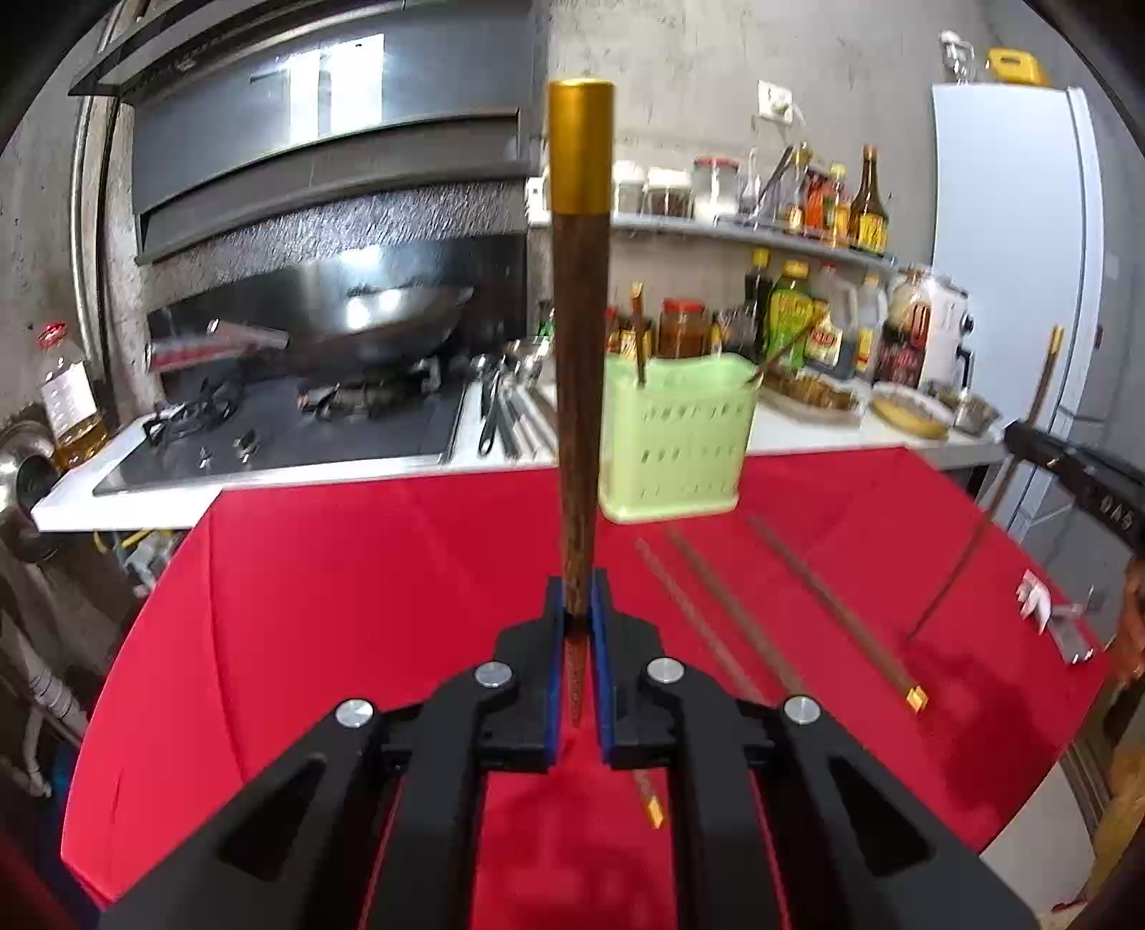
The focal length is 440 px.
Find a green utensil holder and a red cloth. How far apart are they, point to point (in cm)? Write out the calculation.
Green utensil holder: at (673, 437), depth ≈ 37.7 cm
Red cloth: at (295, 601), depth ≈ 30.8 cm
Gap in the image plane ≈ 34.8 cm
Depth gap = 37.7 - 30.8 = 6.9 cm
Distance = √(gap in the image plane² + depth gap²) = √(34.8² + 6.9²) = 35.5 cm
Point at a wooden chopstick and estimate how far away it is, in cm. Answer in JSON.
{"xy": [892, 669], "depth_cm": 24.6}
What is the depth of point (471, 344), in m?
0.837
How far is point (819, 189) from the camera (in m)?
0.665
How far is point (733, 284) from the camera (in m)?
0.833
